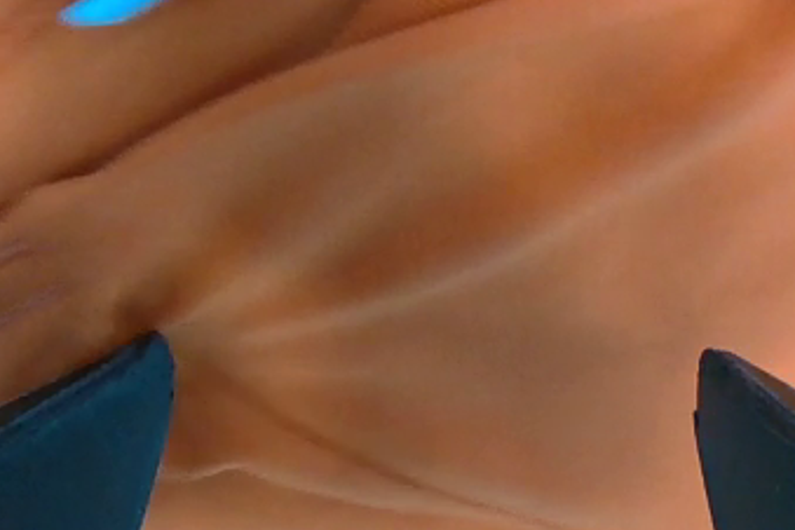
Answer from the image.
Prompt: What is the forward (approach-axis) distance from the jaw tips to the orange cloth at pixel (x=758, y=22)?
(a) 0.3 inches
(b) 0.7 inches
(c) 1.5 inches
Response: (c)

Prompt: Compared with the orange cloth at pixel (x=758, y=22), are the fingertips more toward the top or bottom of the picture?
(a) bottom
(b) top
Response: (a)

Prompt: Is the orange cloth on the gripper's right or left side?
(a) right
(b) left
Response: (a)

